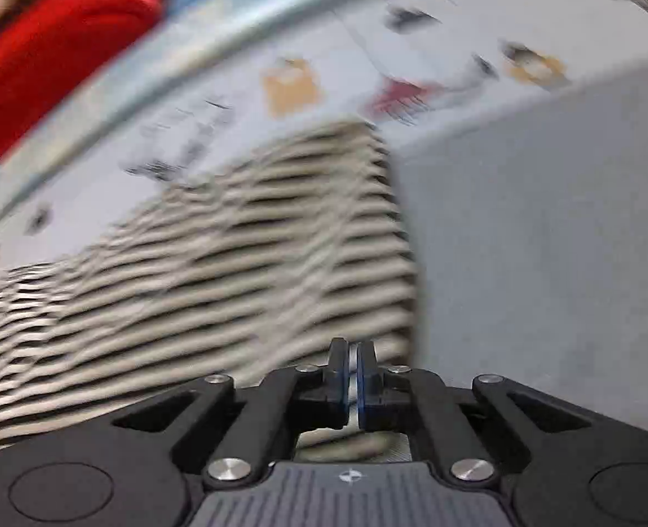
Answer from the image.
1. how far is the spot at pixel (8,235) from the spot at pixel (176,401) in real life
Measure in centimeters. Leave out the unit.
72.4
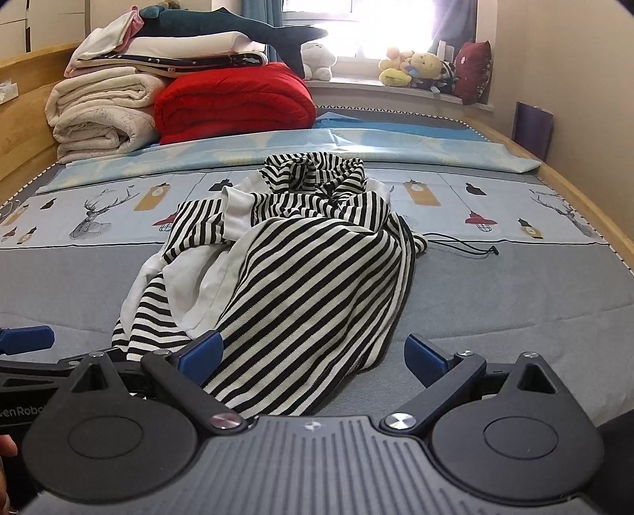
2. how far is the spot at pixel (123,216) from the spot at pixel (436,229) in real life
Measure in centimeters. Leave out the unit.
63.3
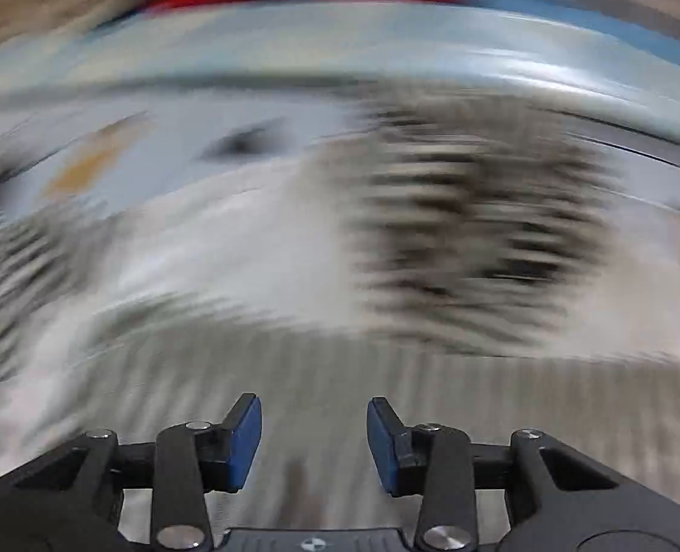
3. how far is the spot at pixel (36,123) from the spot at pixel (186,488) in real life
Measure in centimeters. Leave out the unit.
60.8
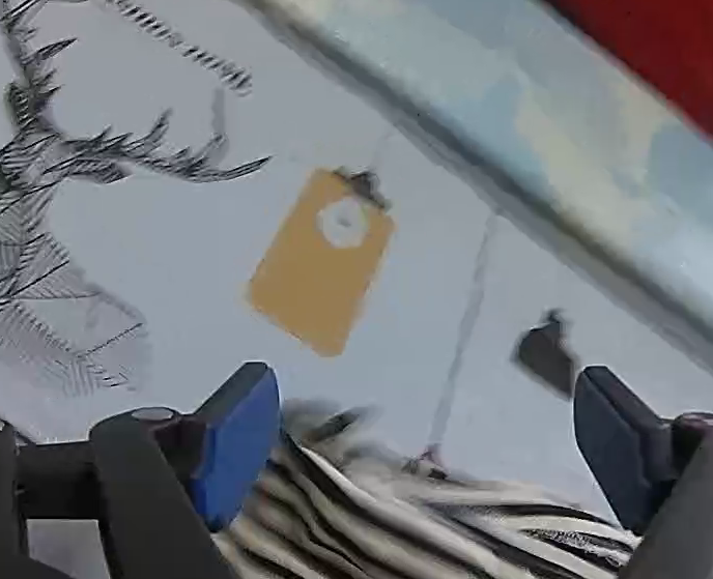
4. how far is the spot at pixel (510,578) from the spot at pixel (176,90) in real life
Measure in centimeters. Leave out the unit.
31.4
